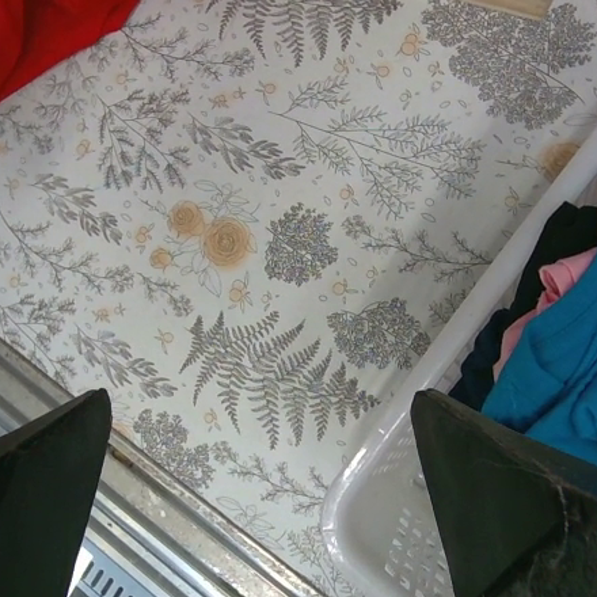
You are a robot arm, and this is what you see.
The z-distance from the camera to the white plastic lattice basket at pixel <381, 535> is 32.1 cm.
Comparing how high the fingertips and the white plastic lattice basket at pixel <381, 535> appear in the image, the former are higher.
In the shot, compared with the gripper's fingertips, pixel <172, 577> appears lower.
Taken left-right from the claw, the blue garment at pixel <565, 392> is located 14.0 cm right.
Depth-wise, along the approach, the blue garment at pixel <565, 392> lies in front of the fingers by 5.4 cm.
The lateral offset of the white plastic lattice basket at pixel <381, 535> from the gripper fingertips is 7.2 cm right.
